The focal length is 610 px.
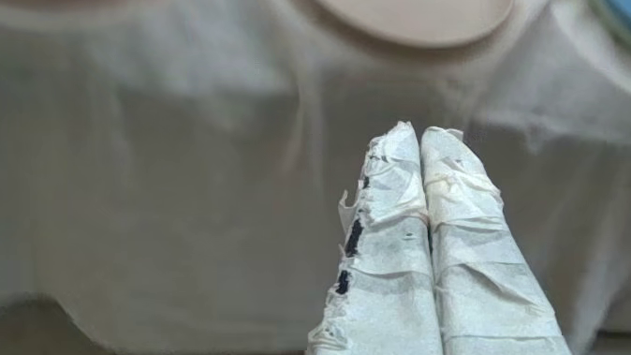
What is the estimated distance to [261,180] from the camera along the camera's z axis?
1.595ft

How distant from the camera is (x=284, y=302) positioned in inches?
22.46

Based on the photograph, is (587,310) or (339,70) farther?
(587,310)

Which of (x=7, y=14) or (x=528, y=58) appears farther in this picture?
(x=528, y=58)

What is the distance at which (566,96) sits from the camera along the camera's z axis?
50.3 cm

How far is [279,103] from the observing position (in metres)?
0.464

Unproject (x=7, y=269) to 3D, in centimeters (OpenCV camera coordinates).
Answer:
(-25.8, 7.7, 53.4)

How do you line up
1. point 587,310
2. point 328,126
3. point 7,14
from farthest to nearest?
point 587,310
point 328,126
point 7,14

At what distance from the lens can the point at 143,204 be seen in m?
0.489

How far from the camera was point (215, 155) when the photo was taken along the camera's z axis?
469mm

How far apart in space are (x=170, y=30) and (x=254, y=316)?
10.85 inches

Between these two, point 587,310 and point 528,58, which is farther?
point 587,310

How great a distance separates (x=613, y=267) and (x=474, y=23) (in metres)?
0.295

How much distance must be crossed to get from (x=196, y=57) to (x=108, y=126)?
79 mm

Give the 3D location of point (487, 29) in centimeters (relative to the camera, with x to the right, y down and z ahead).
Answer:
(13.7, -11.8, 47.9)

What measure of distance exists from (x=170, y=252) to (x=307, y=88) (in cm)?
18.1

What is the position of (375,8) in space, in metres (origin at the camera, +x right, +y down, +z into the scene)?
(0.048, -0.132, 0.480)

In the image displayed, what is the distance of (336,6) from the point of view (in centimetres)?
46.0

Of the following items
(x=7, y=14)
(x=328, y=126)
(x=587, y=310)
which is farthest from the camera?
(x=587, y=310)

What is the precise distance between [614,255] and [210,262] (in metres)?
0.389

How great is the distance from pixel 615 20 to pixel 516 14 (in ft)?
0.310

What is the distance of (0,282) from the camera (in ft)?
1.786

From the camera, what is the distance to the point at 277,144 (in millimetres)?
474
